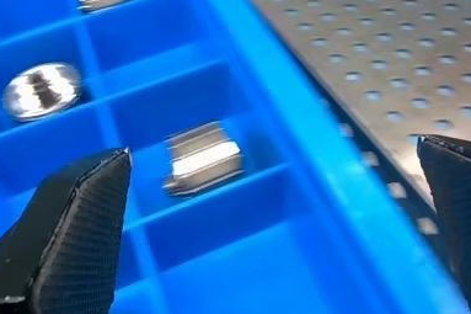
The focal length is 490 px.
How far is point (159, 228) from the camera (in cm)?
15.0
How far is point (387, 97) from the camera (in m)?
0.228
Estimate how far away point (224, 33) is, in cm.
18.3
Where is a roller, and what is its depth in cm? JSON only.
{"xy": [202, 158], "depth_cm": 16.0}
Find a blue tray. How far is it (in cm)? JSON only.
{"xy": [266, 102], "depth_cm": 15.8}
